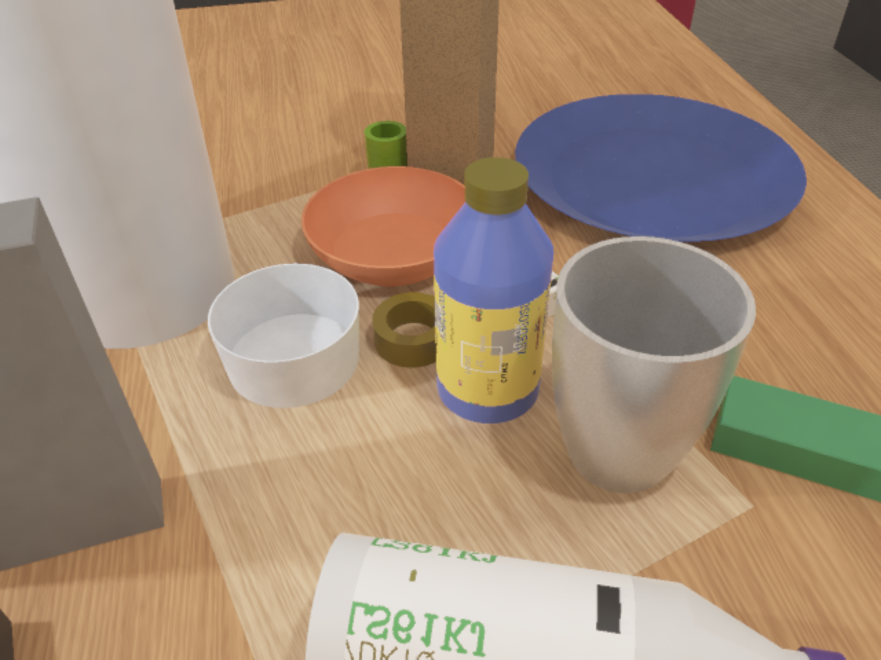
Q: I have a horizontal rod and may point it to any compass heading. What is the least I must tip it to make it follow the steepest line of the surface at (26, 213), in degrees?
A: Around 1 deg
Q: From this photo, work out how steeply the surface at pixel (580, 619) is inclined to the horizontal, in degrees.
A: Around 5 deg
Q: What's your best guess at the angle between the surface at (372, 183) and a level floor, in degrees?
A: Around 66 deg
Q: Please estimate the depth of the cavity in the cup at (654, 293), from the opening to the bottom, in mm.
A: Around 111 millimetres
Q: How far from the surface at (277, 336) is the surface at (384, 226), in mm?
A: Around 134 millimetres
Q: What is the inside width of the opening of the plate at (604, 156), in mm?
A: Around 220 millimetres
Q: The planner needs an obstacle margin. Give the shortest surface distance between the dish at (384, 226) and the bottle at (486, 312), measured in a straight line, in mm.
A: Around 56 millimetres
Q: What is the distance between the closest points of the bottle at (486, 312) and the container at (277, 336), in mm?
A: Around 48 millimetres
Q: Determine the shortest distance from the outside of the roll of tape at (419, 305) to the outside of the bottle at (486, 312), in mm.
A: Around 5 millimetres
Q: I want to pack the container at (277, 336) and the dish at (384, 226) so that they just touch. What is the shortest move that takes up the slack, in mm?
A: Around 20 millimetres
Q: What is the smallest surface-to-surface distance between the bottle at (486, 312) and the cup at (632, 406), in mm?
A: Around 12 millimetres
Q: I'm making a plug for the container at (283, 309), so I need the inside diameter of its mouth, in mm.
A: Around 85 millimetres
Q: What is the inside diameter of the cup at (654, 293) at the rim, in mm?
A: Around 80 millimetres
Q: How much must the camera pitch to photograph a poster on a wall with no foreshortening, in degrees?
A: Around 43 deg
